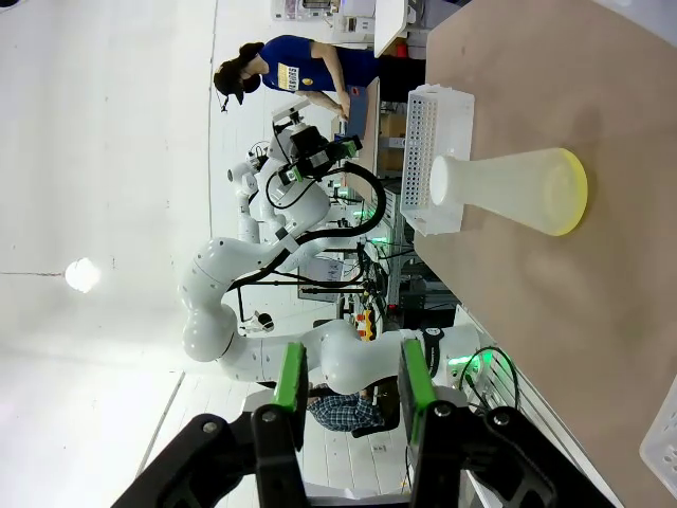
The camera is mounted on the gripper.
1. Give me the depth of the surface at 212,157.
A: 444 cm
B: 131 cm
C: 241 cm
A
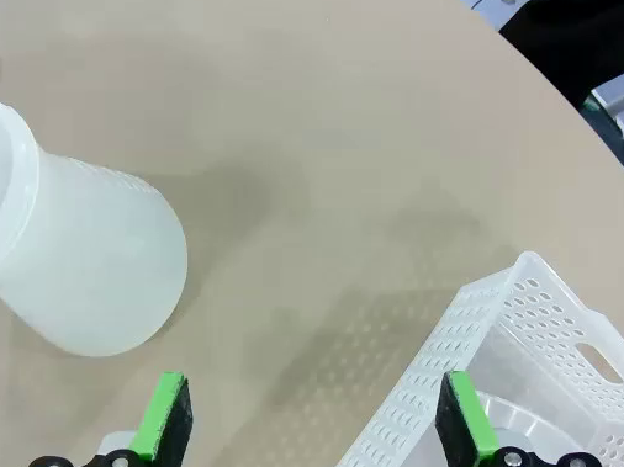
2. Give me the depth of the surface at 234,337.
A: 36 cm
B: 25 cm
B
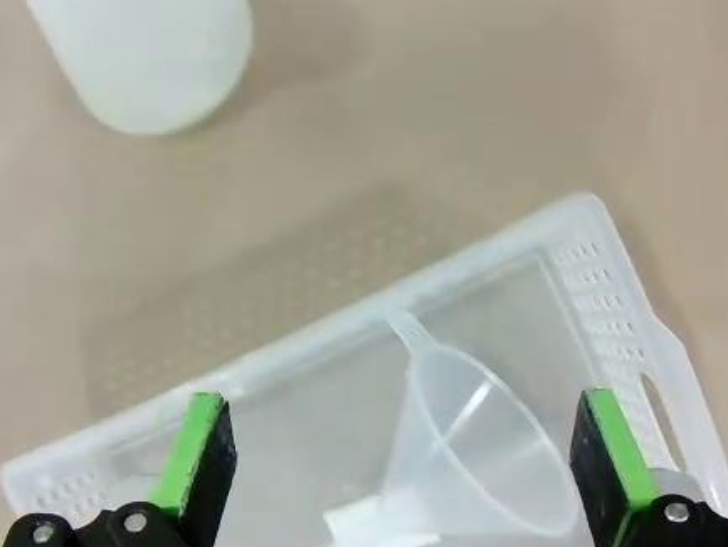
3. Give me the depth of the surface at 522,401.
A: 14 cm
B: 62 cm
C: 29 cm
C
